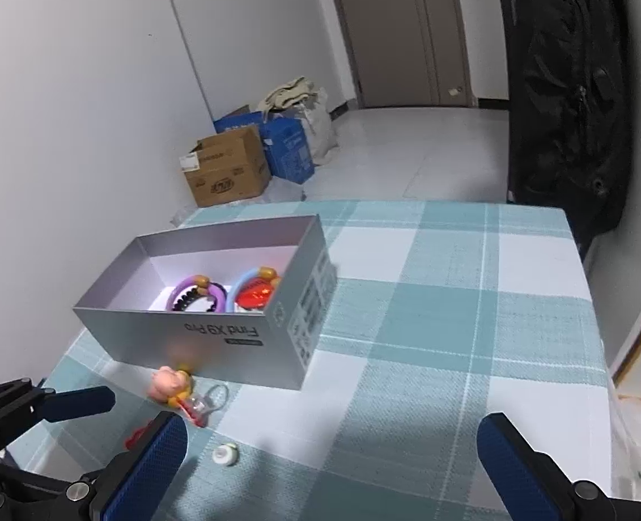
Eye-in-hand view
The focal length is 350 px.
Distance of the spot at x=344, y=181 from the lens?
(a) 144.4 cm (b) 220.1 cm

a

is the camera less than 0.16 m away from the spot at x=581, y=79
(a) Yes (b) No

b

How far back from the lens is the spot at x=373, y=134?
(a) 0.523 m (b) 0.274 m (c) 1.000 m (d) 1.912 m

d

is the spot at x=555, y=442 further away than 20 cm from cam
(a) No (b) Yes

a

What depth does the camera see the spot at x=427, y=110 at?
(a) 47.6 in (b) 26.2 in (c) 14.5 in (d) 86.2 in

d

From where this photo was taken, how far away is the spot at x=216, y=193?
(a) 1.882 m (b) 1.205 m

b

